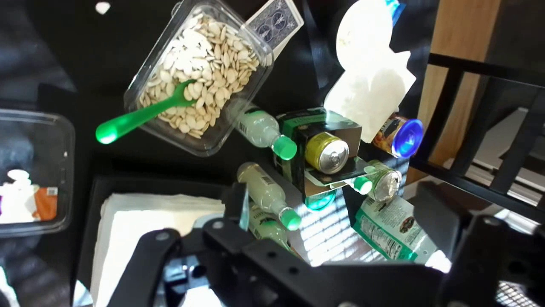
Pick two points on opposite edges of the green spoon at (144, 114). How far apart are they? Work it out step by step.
Physical span ~ 12.1 cm
Opposite edges: (96, 138), (183, 95)
Span in the image = sqrt((183 - 96)**2 + (138 - 95)**2) = 97 px
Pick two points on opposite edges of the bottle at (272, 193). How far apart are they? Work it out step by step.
Physical span ~ 4.6 cm
Opposite edges: (260, 206), (280, 186)
Span in the image = sqrt((280 - 260)**2 + (206 - 186)**2) = 28 px
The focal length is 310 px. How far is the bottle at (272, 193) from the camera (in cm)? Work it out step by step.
Distance from the camera = focal length * physical span / span in the image = 310 * 4.6 / 28 = 50.9 cm
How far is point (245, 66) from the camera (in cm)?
43.2
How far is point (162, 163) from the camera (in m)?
0.495
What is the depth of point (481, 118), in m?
0.984
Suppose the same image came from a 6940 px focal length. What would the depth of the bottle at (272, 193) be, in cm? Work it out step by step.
Distance from the camera = focal length * physical span / span in the image = 6940 * 4.6 / 28 = 1140.1 cm
